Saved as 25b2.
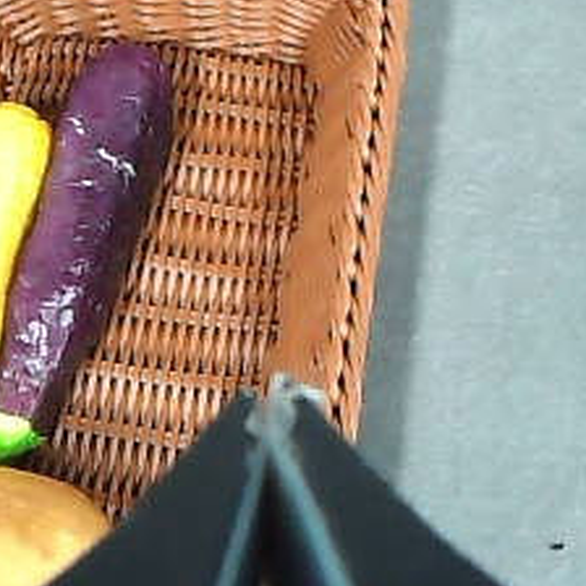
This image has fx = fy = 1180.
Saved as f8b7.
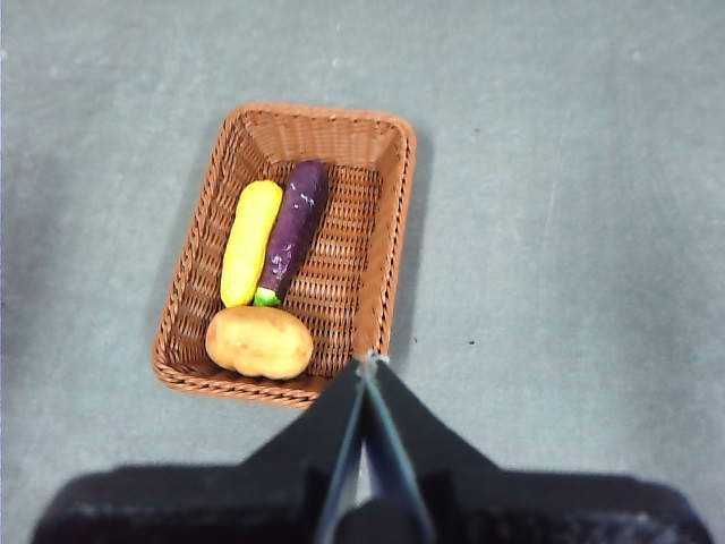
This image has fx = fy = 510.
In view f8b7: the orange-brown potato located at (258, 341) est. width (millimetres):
59
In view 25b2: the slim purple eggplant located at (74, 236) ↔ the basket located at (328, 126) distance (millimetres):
103
